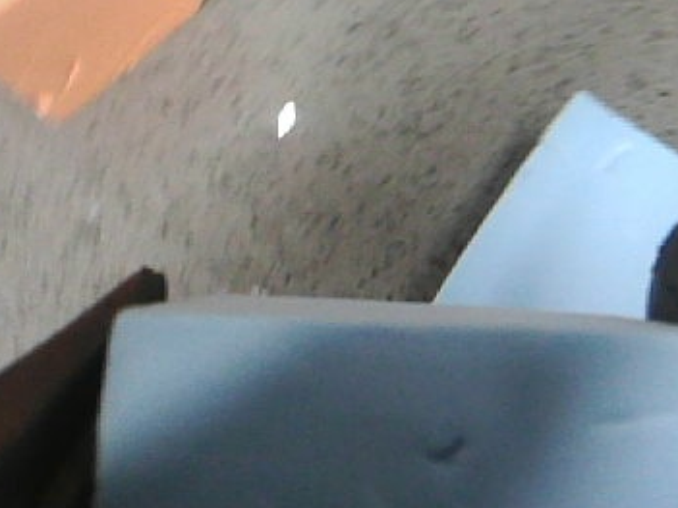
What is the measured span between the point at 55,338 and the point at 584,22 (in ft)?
0.726

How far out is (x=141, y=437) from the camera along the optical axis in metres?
0.088

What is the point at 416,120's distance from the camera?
11.03 inches

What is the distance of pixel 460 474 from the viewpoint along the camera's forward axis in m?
0.085

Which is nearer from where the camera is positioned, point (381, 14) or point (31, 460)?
point (31, 460)

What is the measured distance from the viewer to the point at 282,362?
0.086 meters

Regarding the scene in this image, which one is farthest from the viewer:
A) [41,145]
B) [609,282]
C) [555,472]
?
[41,145]

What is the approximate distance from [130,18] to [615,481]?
0.224m

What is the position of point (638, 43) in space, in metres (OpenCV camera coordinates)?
(0.090, -0.063, 0.274)

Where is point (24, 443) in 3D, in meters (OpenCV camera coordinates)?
(-0.025, 0.015, 0.084)

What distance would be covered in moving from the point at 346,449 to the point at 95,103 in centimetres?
23.1

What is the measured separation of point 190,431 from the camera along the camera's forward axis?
8.7 centimetres

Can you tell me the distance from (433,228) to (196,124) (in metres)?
0.079

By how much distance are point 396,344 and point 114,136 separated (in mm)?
224

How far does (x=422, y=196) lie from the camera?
0.904 ft

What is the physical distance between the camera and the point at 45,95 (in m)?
0.277

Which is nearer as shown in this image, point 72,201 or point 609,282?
point 609,282

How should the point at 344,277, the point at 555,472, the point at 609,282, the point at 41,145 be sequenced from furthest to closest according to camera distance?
the point at 41,145
the point at 344,277
the point at 609,282
the point at 555,472

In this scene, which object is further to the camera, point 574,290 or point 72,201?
point 72,201

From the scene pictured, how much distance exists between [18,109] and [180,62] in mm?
51

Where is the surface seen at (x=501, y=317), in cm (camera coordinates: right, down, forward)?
(1.6, 0.6, 9.5)

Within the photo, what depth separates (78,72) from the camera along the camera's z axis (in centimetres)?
27.9

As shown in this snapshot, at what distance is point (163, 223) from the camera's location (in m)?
0.286
